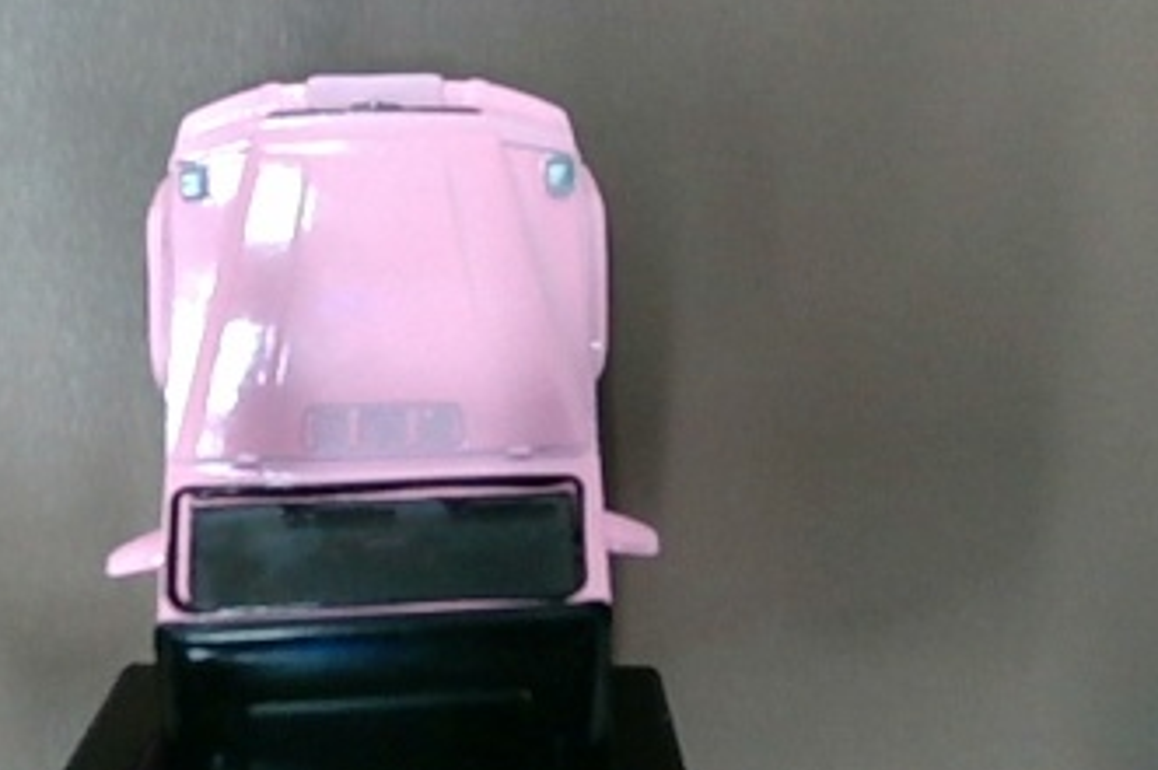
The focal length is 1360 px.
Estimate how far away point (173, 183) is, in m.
0.140
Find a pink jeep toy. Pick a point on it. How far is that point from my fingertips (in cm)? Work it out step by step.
Where the fingertips would meet: at (387, 734), depth ≈ 16.4 cm
Pink jeep toy: at (379, 257), depth ≈ 13.5 cm
Ahead = object depth - fingertip depth = 13.5 - 16.4 = -2.9 cm
Right of the fingertips ≈ 0.1 cm
Down from the fingertips ≈ -5.9 cm
Distance = √(ahead² + right² + down²) = √((-2.9)² + 0.1² + (-5.9)²) = 6.6 cm
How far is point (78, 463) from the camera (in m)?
0.172
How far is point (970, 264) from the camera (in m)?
0.178
